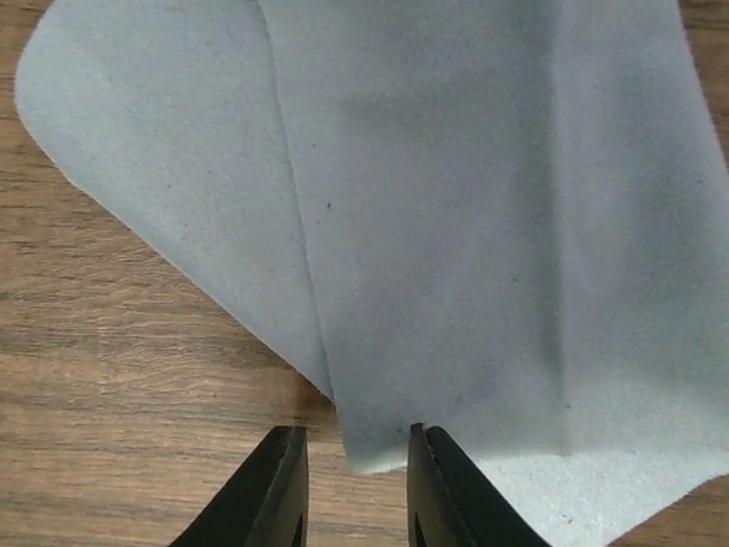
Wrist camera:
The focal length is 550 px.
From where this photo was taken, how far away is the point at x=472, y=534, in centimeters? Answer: 6.2 cm, roughly.
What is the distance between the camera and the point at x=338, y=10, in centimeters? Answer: Somewhere near 7.8 cm.
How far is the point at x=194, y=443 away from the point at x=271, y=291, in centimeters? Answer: That's roughly 3.5 cm.
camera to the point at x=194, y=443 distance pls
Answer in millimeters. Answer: It's 104 mm away.
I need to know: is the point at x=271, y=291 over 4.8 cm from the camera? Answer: yes
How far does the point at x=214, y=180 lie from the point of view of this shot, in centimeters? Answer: Depth: 8.6 cm.
